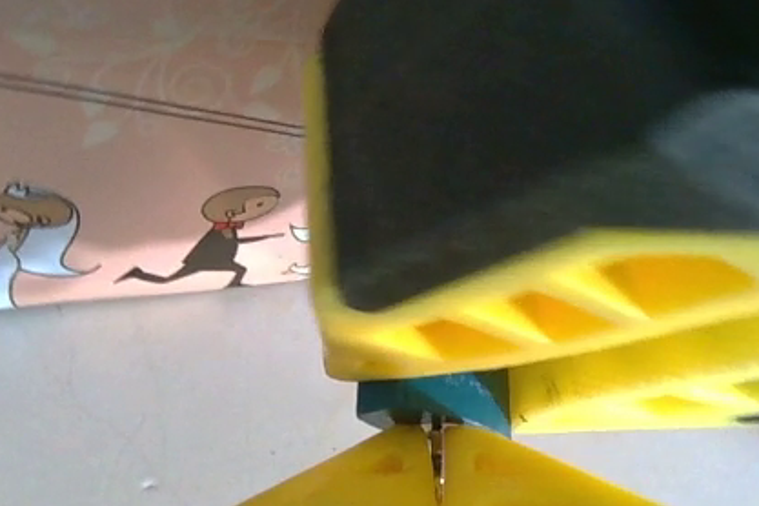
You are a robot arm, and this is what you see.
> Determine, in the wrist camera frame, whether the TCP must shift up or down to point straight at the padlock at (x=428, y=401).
Up.
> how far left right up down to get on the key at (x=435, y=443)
Left by 1 mm, up by 9 mm.
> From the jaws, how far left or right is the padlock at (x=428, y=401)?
Left by 2 mm.
